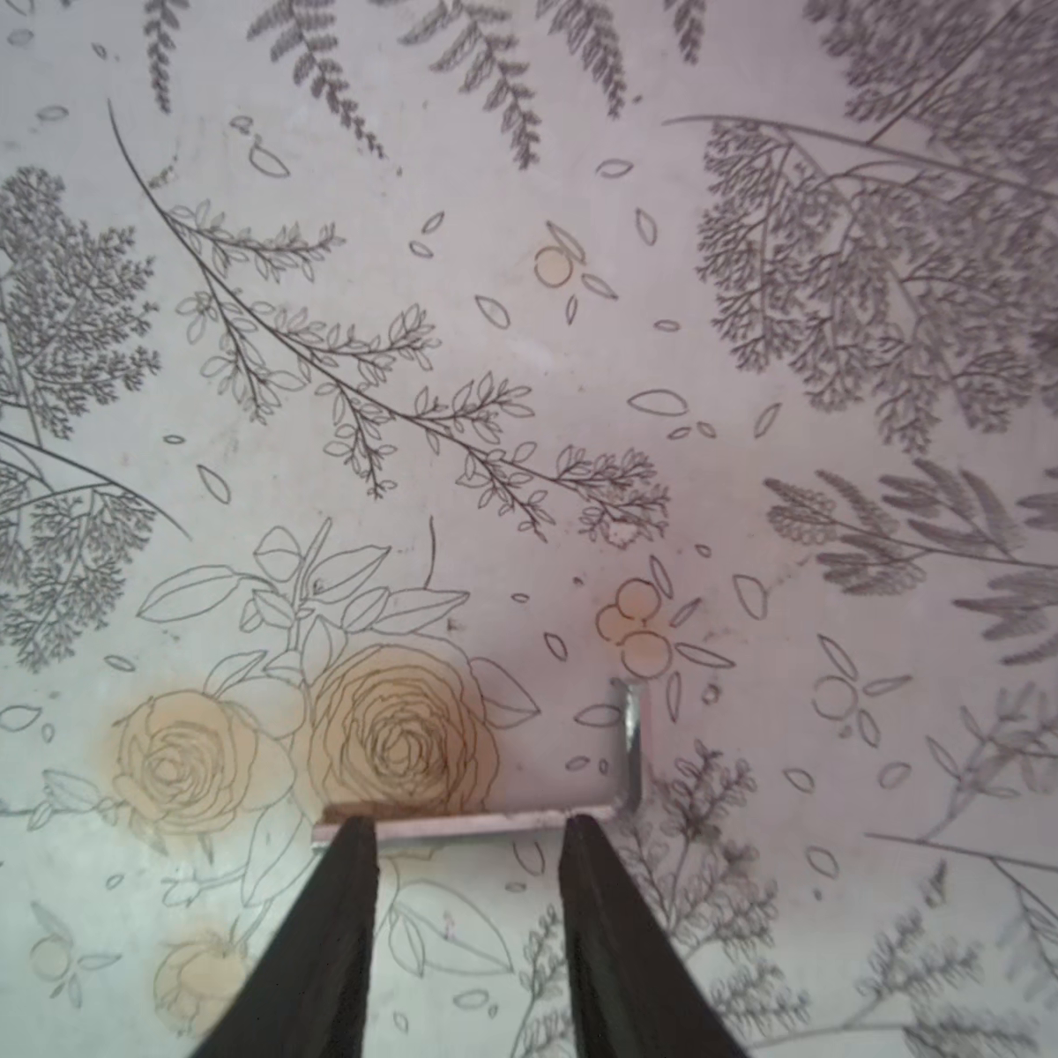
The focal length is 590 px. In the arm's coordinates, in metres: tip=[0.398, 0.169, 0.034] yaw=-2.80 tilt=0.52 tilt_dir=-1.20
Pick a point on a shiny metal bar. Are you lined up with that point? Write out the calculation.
Shiny metal bar: pixel (434, 828)
Spot straight below the gripper: (463, 801)
Error right in the image ≈ -0.006 m
Error up in the image ≈ -0.004 m
Image right, in the arm's axes = (cos(yaw), sin(yaw)) = (cos(-2.80), sin(-2.80)) = (-0.942, -0.335)
Image up, in the arm's axes = (-sin(yaw), cos(yaw)) = (0.335, -0.942)
Move = error right × image right + error up × image up = -0.006 × (-0.942, -0.335) + (-0.004) × (0.335, -0.942) = (0.004, 0.006) m
Goal = tip + move = (0.398, 0.169) + (0.004, 0.006) = (0.402, 0.175) m
Distance to move = √(0.004² + 0.006²) = 0.007 m
Lined up (within 0.02 m)? 0.007 < 0.02, so yes
